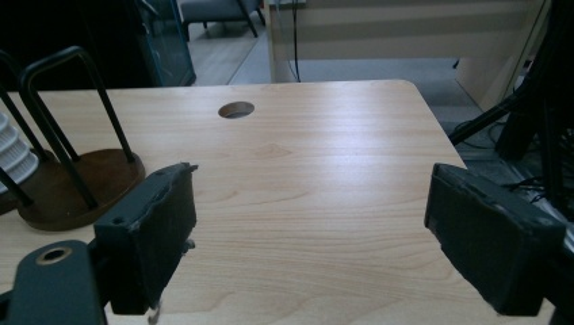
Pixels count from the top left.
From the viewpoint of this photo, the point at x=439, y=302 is 18.0 cm away.
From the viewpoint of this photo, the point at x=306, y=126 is 35.5 cm away.
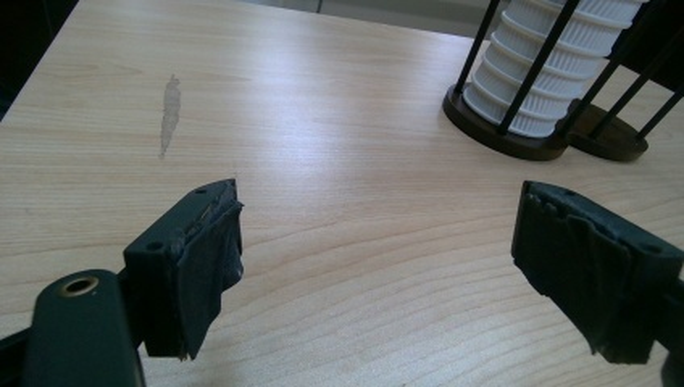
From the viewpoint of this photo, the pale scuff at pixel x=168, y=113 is 20.6 cm away.
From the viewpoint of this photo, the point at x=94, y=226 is 13.9 cm away.
